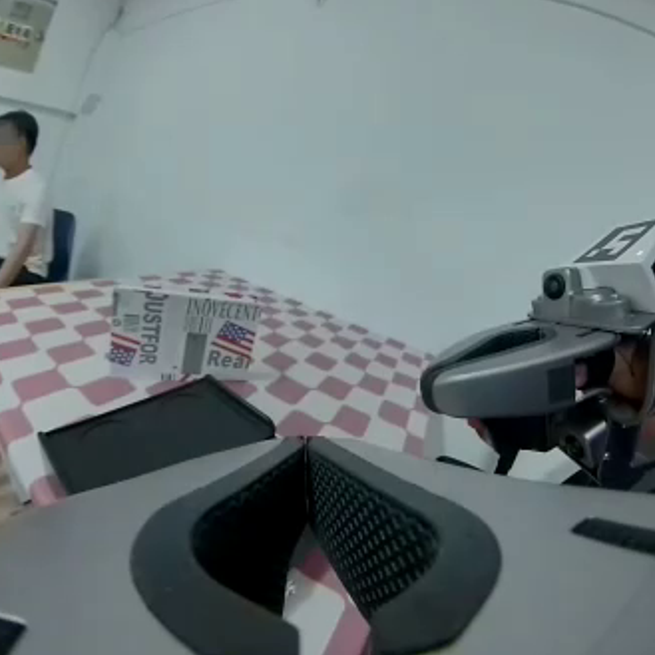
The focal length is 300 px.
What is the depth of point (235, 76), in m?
1.234
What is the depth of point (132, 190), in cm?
160.0
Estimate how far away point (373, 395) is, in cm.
64.6
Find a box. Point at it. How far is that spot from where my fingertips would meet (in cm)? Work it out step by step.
Where the fingertips would meet: pixel (324, 425), depth: about 11.0 cm
Box: pixel (182, 333), depth: about 49.2 cm
Ahead = object depth - fingertip depth = 49.2 - 11.0 = 38.2 cm
Right of the fingertips: about -21.7 cm
Down from the fingertips: about 2.6 cm
Distance = sqrt(ahead^2 + right^2 + down^2) = sqrt(38.2^2 + (-21.7)^2 + 2.6^2) = 44.0 cm
